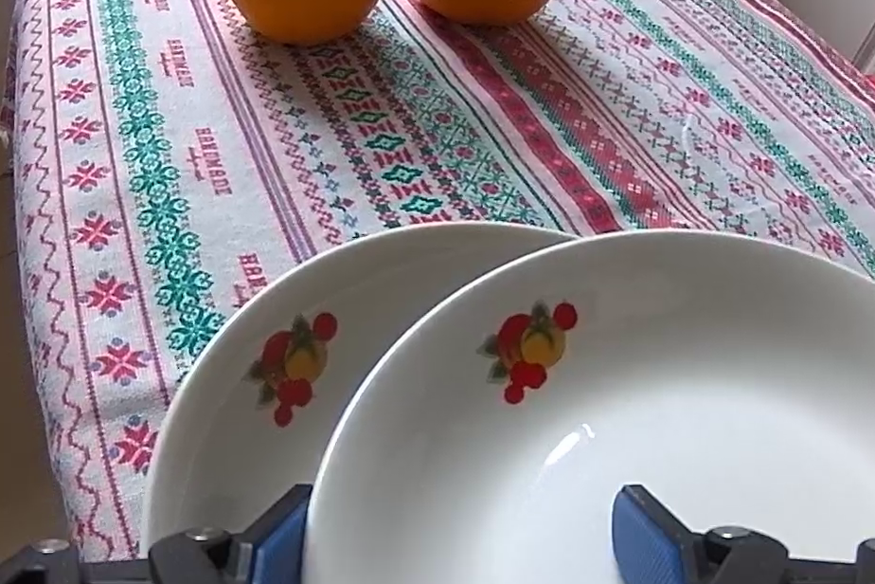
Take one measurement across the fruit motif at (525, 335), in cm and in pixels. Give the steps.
True span ~ 1.6 cm
Edge pixels: (511, 316), (550, 367)
Span in pixels = sqrt((550 - 511)**2 + (367 - 316)**2) = 64 px
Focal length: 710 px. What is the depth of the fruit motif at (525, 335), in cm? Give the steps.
Distance from the camera = focal length * true span / span in pixels = 710 * 1.6 / 64 = 17.8 cm
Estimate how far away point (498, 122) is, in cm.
30.0
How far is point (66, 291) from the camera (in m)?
0.198
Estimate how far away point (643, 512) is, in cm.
13.3
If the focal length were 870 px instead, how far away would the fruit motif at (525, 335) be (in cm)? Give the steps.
Distance from the camera = focal length * true span / span in pixels = 870 * 1.6 / 64 = 21.8 cm
